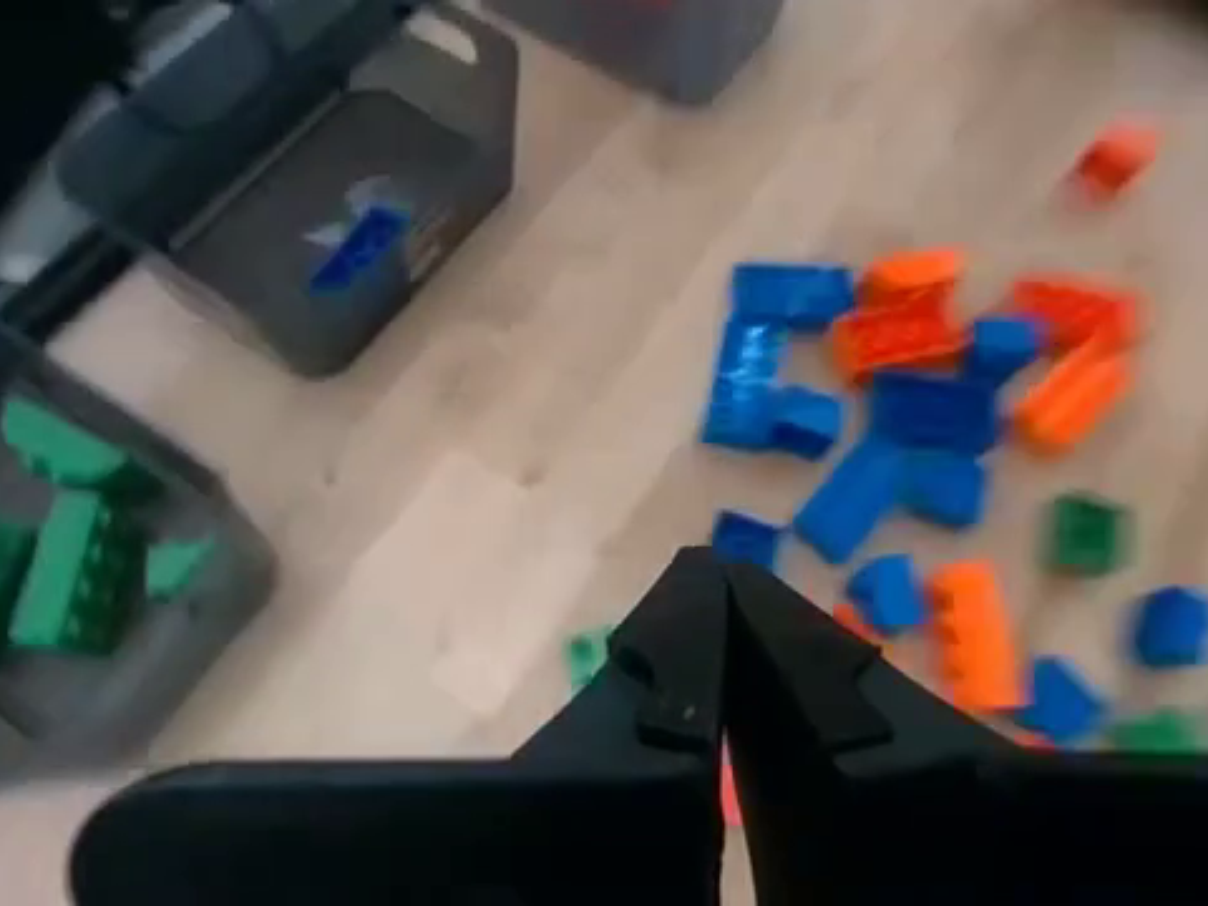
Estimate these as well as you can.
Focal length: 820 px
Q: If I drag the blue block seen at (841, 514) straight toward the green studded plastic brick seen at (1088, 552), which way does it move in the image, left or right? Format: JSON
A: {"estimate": "right"}
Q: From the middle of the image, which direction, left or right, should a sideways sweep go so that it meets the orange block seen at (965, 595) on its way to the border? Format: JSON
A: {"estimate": "right"}
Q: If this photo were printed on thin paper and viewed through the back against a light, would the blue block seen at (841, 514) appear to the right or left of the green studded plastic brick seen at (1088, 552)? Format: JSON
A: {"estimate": "right"}
